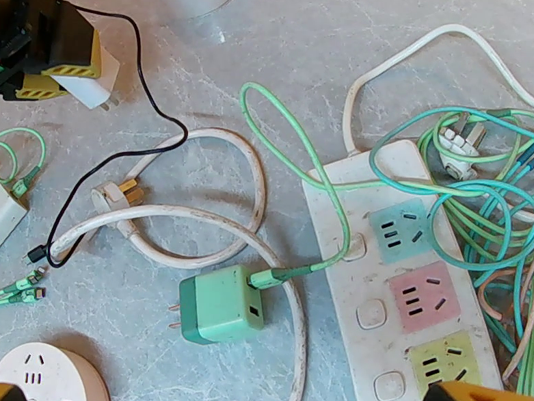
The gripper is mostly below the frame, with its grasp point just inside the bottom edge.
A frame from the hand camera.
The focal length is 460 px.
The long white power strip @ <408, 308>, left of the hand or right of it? Right.
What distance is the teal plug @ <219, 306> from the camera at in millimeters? ~263 mm.
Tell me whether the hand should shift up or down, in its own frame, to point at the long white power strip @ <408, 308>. Down.
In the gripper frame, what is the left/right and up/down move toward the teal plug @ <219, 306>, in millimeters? Right by 3 mm and down by 106 mm.
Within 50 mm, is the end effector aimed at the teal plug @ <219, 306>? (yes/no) No.
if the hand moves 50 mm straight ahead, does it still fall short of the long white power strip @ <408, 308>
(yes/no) Yes.
